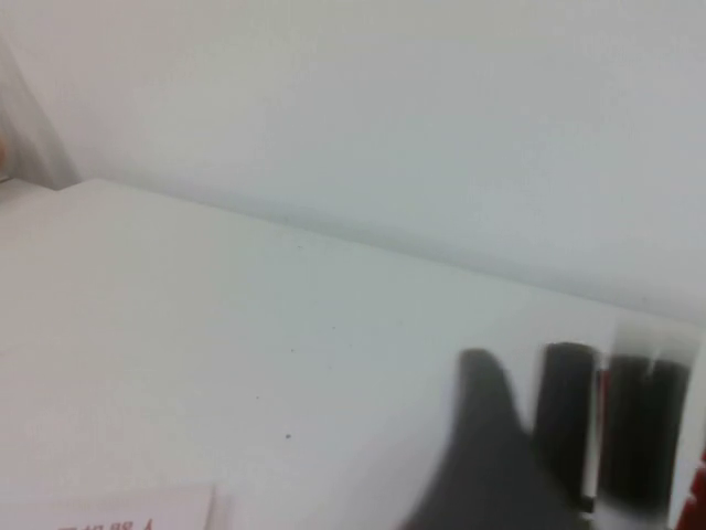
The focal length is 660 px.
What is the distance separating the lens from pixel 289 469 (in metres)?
0.355

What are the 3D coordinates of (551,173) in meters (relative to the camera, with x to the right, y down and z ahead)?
(0.143, -0.068, 0.462)

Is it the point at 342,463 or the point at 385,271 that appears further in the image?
the point at 385,271

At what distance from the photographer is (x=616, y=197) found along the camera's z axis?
0.444 metres

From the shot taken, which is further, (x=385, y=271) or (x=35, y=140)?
(x=35, y=140)

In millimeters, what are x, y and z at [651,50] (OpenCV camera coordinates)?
(175, -127, 383)

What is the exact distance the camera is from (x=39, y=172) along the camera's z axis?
84.5cm

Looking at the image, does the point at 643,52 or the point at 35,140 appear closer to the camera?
the point at 643,52

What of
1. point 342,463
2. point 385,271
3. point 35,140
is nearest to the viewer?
point 342,463

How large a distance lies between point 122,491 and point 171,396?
0.084m

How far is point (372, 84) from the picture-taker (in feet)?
1.659

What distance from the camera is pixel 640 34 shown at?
38.2 cm

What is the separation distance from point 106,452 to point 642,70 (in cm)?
37.9

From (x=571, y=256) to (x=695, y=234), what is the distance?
84 millimetres

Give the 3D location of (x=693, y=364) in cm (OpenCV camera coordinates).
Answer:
(21.3, 5.6, 41.0)

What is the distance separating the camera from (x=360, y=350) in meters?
0.456

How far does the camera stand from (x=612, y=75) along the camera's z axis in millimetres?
402

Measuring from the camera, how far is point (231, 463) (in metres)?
0.365

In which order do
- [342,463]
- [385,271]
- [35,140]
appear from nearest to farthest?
[342,463] → [385,271] → [35,140]

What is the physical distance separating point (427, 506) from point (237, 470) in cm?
10.3

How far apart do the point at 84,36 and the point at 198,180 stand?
0.577 feet

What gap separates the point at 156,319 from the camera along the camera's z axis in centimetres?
52.8

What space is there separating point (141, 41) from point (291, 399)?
390 mm
